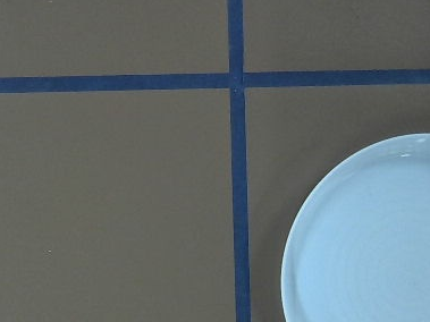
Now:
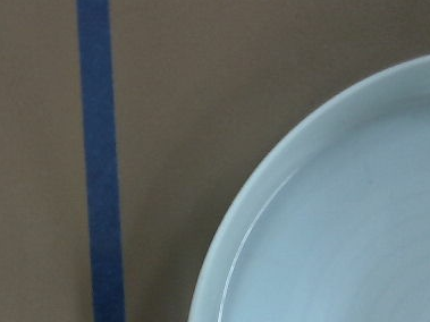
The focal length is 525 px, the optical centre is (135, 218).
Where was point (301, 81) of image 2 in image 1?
[335, 144]
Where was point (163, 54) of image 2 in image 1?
[270, 132]
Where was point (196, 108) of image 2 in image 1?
[285, 157]
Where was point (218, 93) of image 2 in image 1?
[295, 150]
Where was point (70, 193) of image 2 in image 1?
[225, 196]
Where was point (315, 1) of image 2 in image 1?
[343, 106]
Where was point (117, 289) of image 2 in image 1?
[245, 242]
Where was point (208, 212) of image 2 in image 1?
[289, 206]
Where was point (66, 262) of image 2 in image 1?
[222, 228]
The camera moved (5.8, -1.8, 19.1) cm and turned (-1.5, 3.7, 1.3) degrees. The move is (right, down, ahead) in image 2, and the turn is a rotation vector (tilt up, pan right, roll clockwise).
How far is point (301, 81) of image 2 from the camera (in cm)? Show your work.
In image 1: (335, 144)
Lens distortion: small
Corrected for the turn = (335, 144) rotated by (1.5, -3.7, -1.3) degrees = (296, 128)
Disparity in y = 128 - 81 = 47 px
Pixels from centre = 128 - 218 = -90 px
Depth = (focal length · move down - pixels from centre · move ahead) / disparity = (525 · (-1.8) - (-90) · 19.1) / 47 = (-945 - (-1719)) / 47 = 774 / 47 = 16.5 cm
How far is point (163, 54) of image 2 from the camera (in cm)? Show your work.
In image 1: (270, 132)
Lens distortion: small
Corrected for the turn = (270, 132) rotated by (1.5, -3.7, -1.3) degrees = (233, 117)
Disparity in x = 233 - 163 = 70 px
Pixels from centre = 233 - 135 = 98 px
Depth = (focal length · move right - pixels from centre · move ahead) / disparity = (525 · 5.8 - 98 · 19.1) / 70 = (3045 - 1871.8) / 70 = 1173.2 / 70 = 16.8 cm
